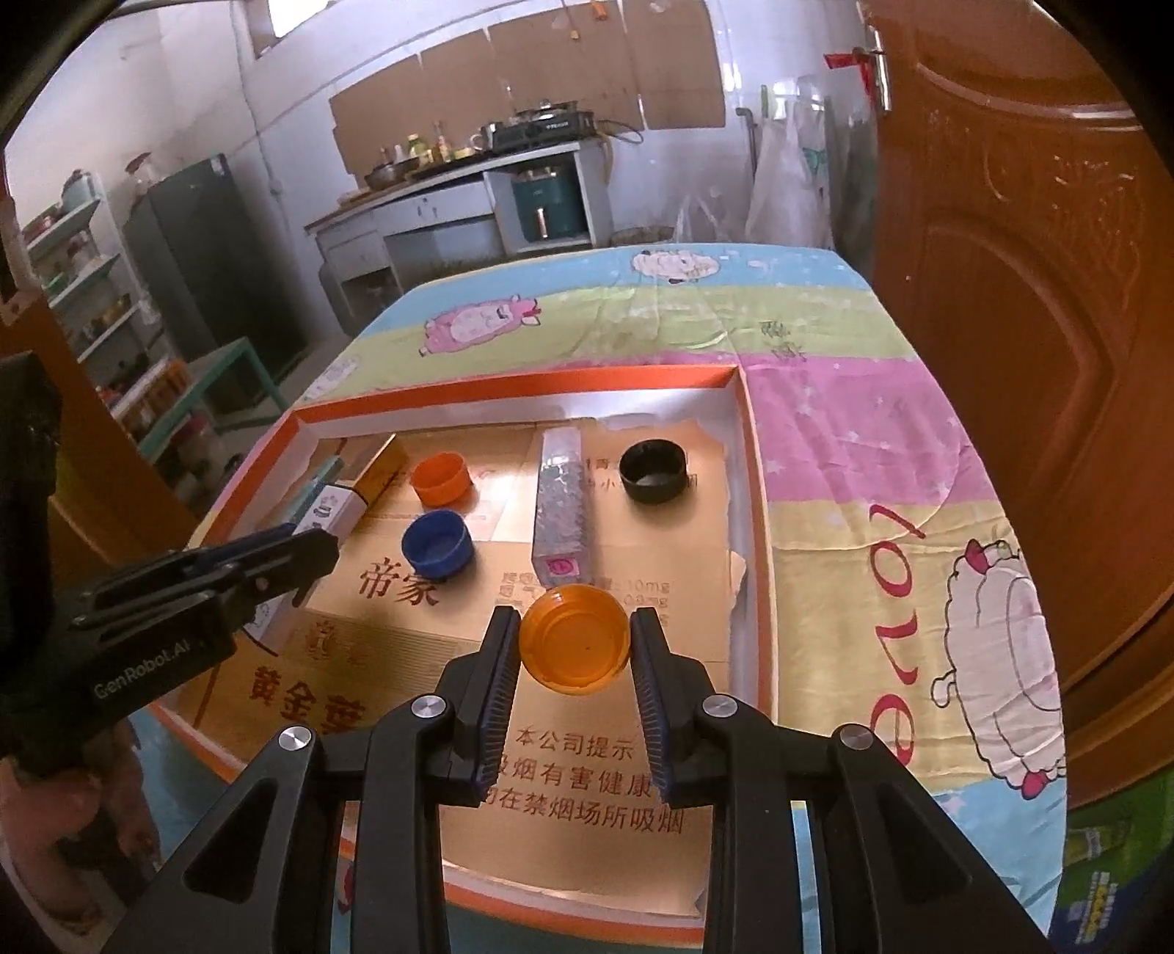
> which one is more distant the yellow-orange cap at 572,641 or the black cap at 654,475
black cap
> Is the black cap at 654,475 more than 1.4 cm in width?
yes
